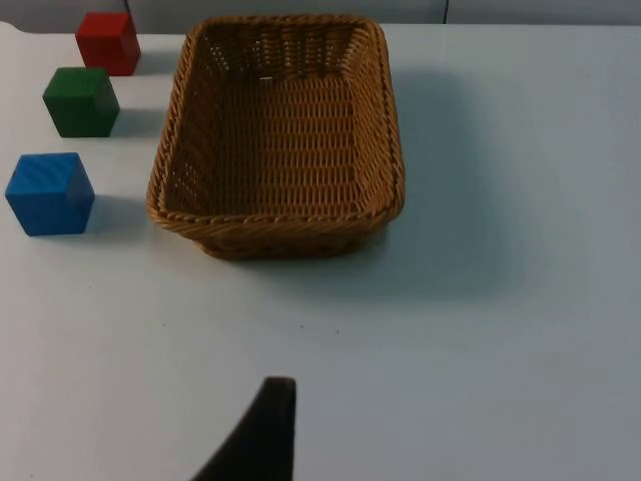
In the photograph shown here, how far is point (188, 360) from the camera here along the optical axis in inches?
17.63

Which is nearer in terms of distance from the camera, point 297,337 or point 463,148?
point 297,337

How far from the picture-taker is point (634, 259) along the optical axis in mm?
499

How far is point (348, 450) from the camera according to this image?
1.314ft

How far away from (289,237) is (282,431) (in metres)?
0.382

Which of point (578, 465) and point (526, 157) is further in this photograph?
point (526, 157)

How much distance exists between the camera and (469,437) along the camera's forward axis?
404 mm

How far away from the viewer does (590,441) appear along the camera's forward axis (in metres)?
0.400

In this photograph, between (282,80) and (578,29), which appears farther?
(578,29)

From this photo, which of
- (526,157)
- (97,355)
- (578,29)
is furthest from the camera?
(578,29)

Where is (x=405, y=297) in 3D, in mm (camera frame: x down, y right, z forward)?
(31, 67, 480)

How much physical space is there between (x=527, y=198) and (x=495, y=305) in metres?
0.126

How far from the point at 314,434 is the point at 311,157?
0.890 ft

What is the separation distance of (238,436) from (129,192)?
0.509m

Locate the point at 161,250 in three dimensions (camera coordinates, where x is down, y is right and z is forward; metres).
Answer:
(-0.007, -0.134, 0.519)

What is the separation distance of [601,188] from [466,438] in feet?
0.925

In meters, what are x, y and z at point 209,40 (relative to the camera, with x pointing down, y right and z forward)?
(-0.221, -0.111, 0.623)

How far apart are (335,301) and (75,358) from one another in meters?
0.197

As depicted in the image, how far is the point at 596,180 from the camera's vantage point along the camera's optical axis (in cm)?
56.0

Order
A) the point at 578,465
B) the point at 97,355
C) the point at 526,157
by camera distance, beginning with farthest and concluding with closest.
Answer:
the point at 526,157
the point at 97,355
the point at 578,465

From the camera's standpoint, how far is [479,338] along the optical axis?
17.85 inches

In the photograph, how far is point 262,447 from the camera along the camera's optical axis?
88 millimetres

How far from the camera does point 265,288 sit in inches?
19.26
